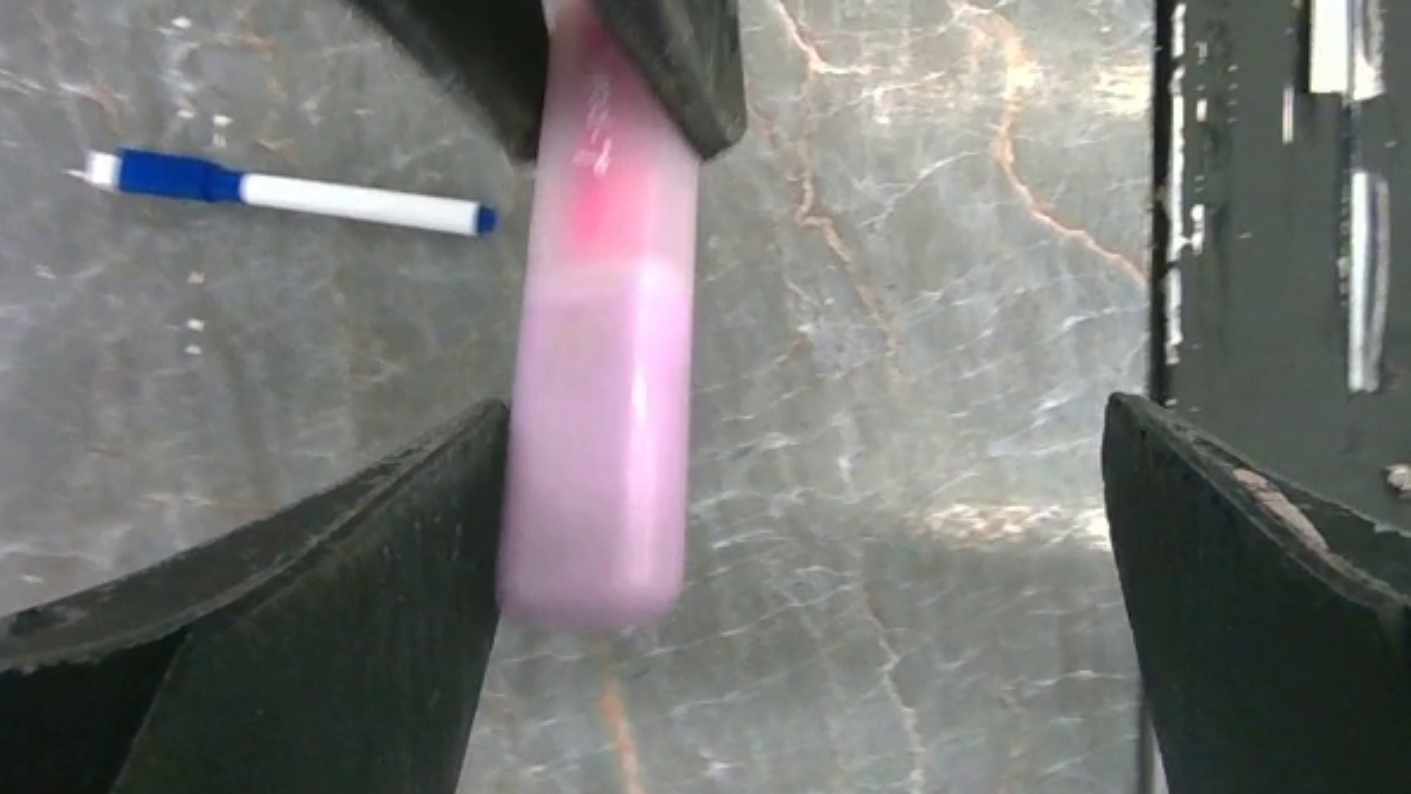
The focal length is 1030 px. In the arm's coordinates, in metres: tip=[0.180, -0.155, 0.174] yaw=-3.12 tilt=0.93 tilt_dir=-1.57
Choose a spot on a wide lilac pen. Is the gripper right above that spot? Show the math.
Wide lilac pen: at (595, 517)
Where the gripper would land: (796, 378)
Offset right in the image: about -0.026 m
Offset up in the image: about -0.008 m
Image right, in the arm's axes = (cos(yaw), sin(yaw)) = (cos(-3.12), sin(-3.12)) = (-1.000, -0.022)
Image up, in the arm's axes = (-sin(yaw), cos(yaw)) = (0.022, -1.000)
Move = offset right * image right + offset up * image up = -0.026 * (-1.000, -0.022) + (-0.008) * (0.022, -1.000) = (0.026, 0.009) m
New position = tip + move = (0.180, -0.155) + (0.026, 0.009) = (0.206, -0.146) m
Distance to move = sqrt(0.026^2 + 0.009^2) = 0.028 m
Lined up (within 0.02 m)? 0.028 >= 0.02, so no
